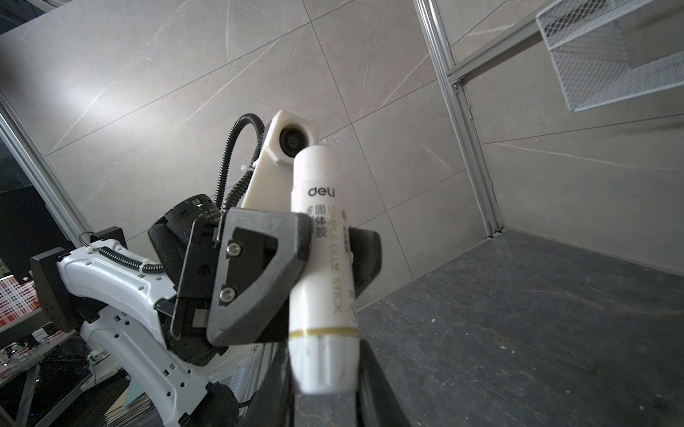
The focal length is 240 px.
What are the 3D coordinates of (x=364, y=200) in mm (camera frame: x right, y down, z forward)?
(109, -36, 693)

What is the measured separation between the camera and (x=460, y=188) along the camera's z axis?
71.7 centimetres

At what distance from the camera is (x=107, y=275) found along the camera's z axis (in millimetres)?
290

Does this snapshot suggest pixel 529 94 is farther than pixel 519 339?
Yes

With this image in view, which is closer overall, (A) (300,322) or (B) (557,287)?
(A) (300,322)

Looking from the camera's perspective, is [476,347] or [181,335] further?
[476,347]

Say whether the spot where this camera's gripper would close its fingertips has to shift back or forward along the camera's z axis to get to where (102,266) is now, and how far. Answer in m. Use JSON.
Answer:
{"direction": "forward", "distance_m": 0.202}

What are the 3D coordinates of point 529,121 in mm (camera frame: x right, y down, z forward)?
(436, -185, 514)

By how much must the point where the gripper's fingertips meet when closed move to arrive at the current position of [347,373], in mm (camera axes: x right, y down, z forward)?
(8, -4, -20)

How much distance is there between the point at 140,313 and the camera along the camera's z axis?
279mm

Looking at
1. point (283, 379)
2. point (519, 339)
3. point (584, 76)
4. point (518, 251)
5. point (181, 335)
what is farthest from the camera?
point (518, 251)

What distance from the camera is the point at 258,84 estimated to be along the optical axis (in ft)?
2.050

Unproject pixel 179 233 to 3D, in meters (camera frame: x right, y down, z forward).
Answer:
(-0.127, 0.016, 0.206)

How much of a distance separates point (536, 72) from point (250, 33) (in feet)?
2.103

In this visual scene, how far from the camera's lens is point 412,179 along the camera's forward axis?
69.9cm

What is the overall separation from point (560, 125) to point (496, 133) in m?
0.152

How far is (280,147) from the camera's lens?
16.3 cm

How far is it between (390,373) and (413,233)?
38.4cm

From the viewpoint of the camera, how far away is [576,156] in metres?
0.454

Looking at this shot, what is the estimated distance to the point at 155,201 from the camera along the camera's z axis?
636 mm

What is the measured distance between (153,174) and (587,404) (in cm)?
89.0

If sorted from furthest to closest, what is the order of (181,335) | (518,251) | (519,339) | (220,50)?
1. (220,50)
2. (518,251)
3. (519,339)
4. (181,335)

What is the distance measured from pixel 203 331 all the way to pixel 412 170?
2.195 ft

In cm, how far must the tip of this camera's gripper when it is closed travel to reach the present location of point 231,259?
6.1

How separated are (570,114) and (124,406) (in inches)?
48.09

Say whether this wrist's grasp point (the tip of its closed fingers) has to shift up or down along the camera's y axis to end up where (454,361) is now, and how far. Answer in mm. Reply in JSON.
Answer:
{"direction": "down", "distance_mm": 183}

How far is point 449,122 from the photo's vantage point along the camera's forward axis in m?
0.687
